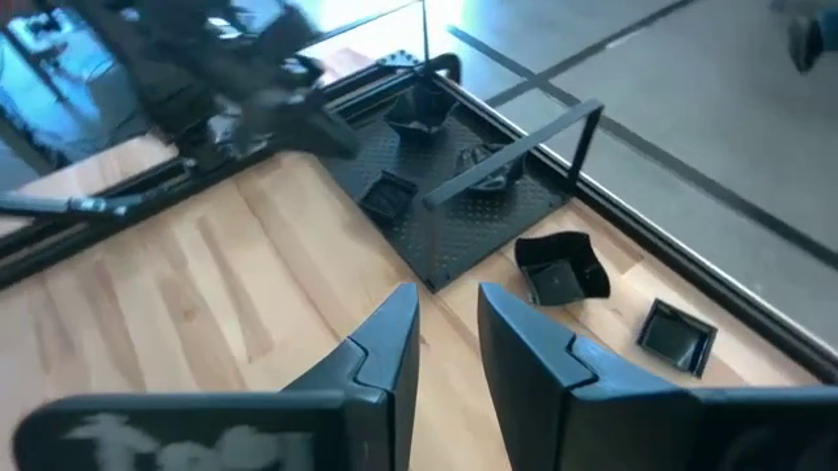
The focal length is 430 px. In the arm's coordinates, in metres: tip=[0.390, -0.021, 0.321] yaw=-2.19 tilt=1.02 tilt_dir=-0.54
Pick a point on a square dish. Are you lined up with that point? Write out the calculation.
Square dish: at (677, 335)
Going straight down, the gripper lands: below the image
Offset right in the image: about 0.214 m
Offset up in the image: about 0.128 m
Image right, in the arm's axes = (cos(yaw), sin(yaw)) = (cos(-2.19), sin(-2.19)) = (-0.580, -0.814)
Image up, in the arm's axes = (-sin(yaw), cos(yaw)) = (0.814, -0.580)
Move = offset right * image right + offset up * image up = 0.214 * (-0.580, -0.814) + 0.128 * (0.814, -0.580) = (-0.020, -0.248) m
Goal = tip + move = (0.390, -0.021) + (-0.020, -0.248) = (0.370, -0.269) m
Distance to move = sqrt((-0.020)^2 + (-0.248)^2) = 0.249 m
Lined up (within 0.02 m)? 0.249 >= 0.02, so no
